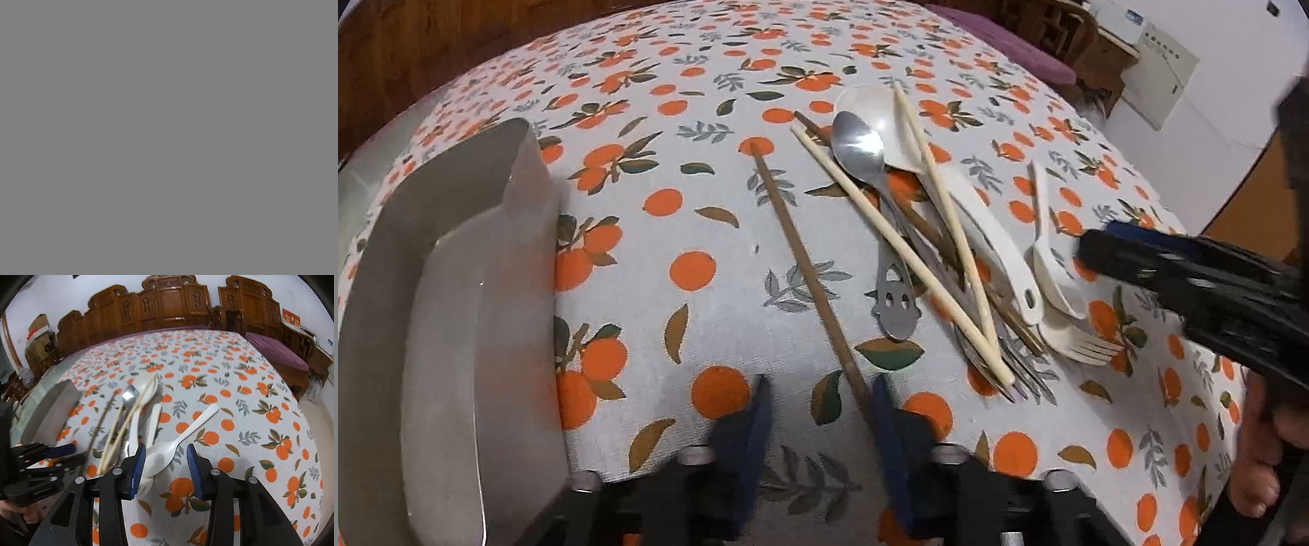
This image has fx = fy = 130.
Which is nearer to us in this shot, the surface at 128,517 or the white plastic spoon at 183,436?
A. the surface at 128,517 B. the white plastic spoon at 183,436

A

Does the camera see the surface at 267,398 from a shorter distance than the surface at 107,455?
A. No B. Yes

A

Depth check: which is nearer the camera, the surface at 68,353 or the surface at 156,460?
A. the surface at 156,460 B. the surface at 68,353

A

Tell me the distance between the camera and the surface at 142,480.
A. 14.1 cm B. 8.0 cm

A

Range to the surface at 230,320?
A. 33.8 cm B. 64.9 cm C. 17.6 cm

B

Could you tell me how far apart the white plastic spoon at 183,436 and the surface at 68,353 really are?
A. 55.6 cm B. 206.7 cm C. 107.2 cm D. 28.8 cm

B

